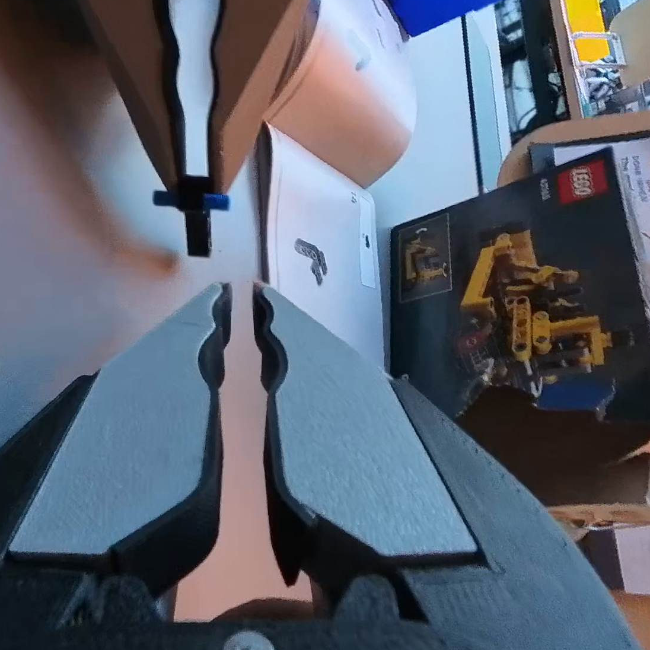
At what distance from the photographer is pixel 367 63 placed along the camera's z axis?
24.8 centimetres

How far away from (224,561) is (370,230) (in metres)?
0.201

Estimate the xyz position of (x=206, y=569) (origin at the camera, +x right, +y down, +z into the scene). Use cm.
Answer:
(-4.1, 8.3, 15.6)

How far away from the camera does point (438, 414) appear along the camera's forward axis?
9.2 centimetres

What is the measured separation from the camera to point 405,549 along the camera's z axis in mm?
67

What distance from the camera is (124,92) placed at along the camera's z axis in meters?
0.133

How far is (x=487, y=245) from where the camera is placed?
28.9 cm

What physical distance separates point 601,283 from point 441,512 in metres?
0.210

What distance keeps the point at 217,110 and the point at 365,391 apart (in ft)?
0.298

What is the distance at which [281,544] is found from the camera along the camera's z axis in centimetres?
7.6

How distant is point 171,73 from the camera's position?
13.4 centimetres

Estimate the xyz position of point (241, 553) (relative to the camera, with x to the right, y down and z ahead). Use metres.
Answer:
(-0.032, 0.084, 0.171)

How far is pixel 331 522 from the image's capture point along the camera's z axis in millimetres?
69

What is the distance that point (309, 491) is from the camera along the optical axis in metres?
0.073

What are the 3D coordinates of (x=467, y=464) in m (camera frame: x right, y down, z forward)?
(0.022, 0.023, 0.082)
